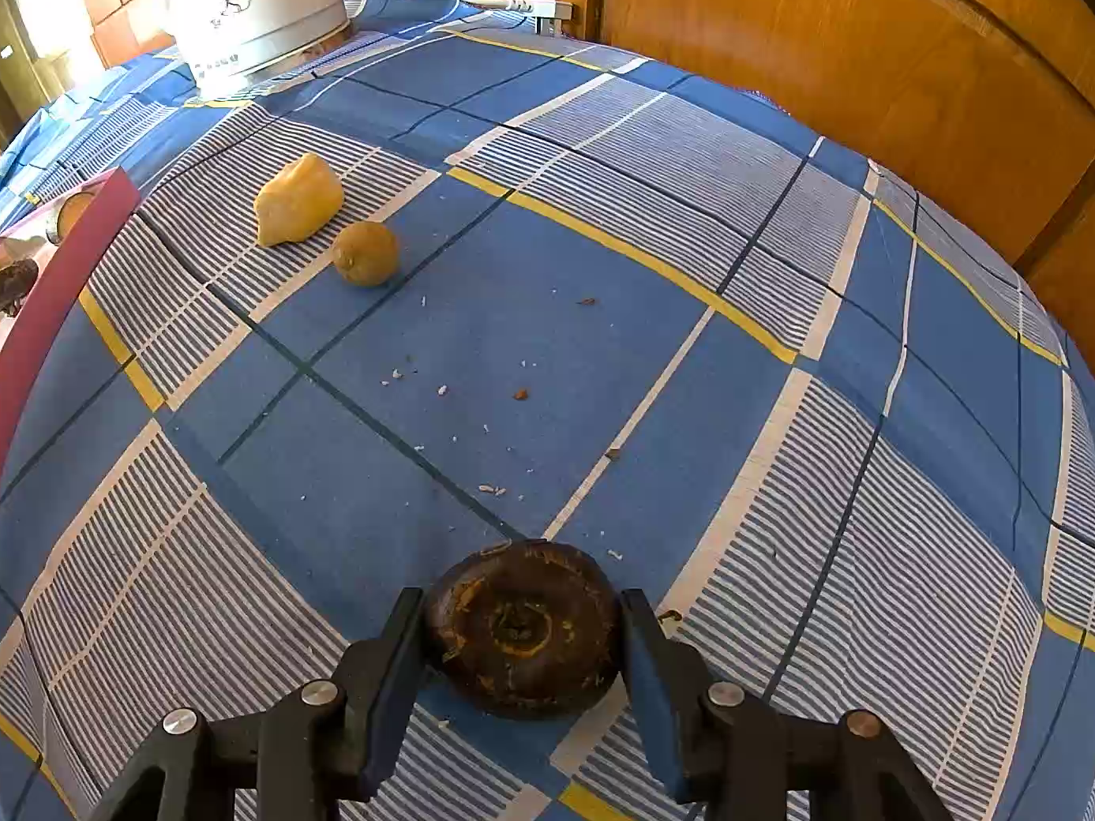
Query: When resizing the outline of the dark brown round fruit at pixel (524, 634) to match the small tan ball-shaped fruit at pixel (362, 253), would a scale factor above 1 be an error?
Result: yes
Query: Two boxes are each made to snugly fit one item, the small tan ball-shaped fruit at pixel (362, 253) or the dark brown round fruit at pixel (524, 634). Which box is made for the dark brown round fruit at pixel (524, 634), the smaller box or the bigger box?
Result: the bigger box
